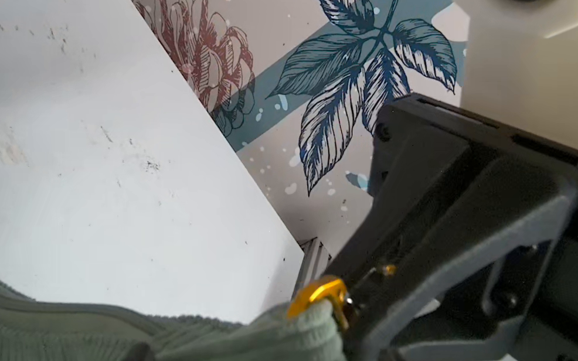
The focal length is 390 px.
1. How far does pixel (149, 237) lie from the point of view of this shot? Give it in inches. Format: JSON
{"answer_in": 17.5}
2. Which would the camera see as farther away: pixel (374, 358) or pixel (359, 113)? Format: JSON
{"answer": "pixel (359, 113)"}
3. Does pixel (534, 313) lie farther from the camera than pixel (37, 105)? Format: JSON
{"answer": false}
4. How long would a straight line from pixel (359, 113) to pixel (196, 218) be? Give it in inches. Format: JSON
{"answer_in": 12.7}
5. Please identify which of pixel (343, 188) and pixel (196, 218) is nearest the camera. Format: JSON
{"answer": "pixel (196, 218)"}
6. Pixel (534, 313) and pixel (374, 358): distance? Give it in inches. Format: JSON
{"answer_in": 2.8}
7. In three-dimensional space, how far apart are pixel (37, 105) and pixel (149, 237)? Give it in inches. Format: JSON
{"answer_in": 6.9}
